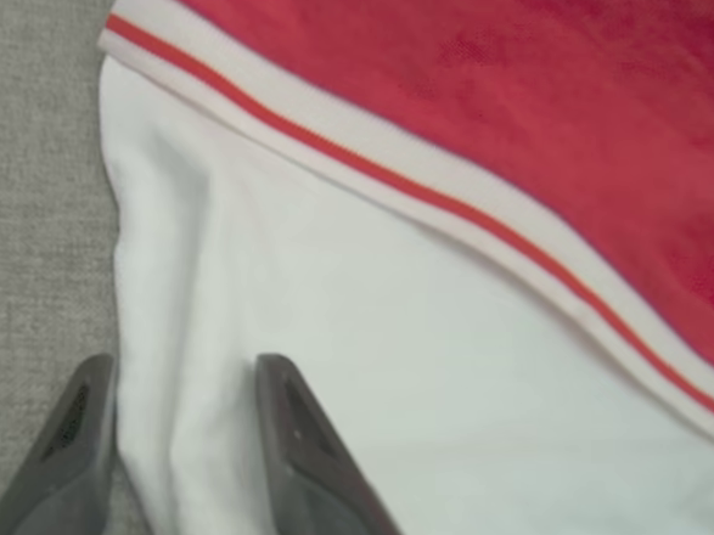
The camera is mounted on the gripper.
### How far back from the lens is the spot at (492,23), in millimeters? Tell me briefly.
Maybe 156 mm.

### Of the spot at (56,523) and the spot at (546,533), which sits deeper in the scene? Tell me briefly.
My answer is the spot at (546,533).

### Determine whether the spot at (650,196) is positioned farther from the camera than the spot at (264,226). (Y/N)
Y

### Where along the depth axis is the spot at (645,195), counting from the camera, in millimeters? Tell me briefly.
Estimated at 161 mm.

### Checking: how far is the spot at (492,251) from my camera right now, in millimeters? Tell me briefly.
It's roughly 145 mm from the lens.

### Give me the direct distance from the spot at (650,196) to the spot at (546,533). In millimeters, please. Tell me briefly.
It's about 86 mm.

